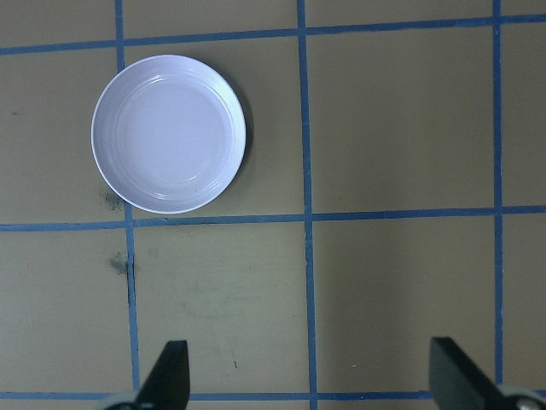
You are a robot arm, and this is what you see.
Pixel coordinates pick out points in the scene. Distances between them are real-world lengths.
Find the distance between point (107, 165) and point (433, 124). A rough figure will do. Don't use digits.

Forty-two centimetres.

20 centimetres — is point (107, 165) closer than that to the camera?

No.

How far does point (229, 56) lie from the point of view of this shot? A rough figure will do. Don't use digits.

Fifty-two centimetres.

